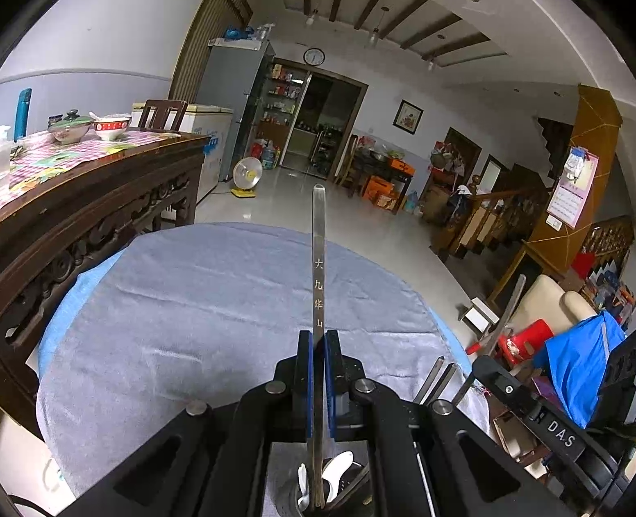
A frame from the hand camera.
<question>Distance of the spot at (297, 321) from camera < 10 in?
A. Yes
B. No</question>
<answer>B. No</answer>
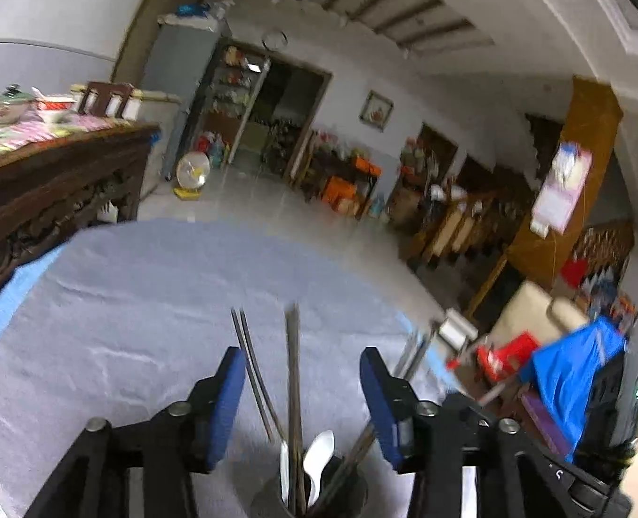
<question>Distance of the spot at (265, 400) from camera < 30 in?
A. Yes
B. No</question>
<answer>A. Yes</answer>
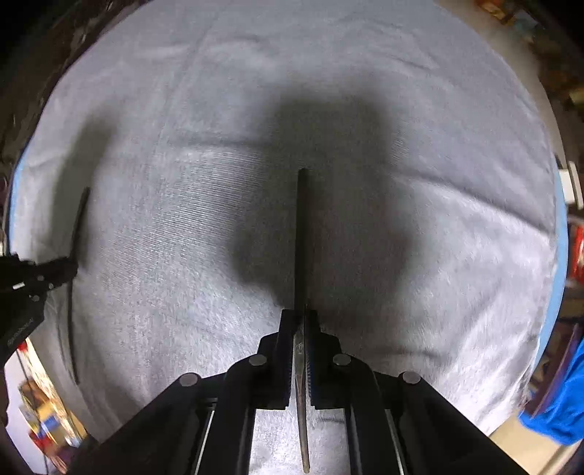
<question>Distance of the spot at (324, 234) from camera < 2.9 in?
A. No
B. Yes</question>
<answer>A. No</answer>
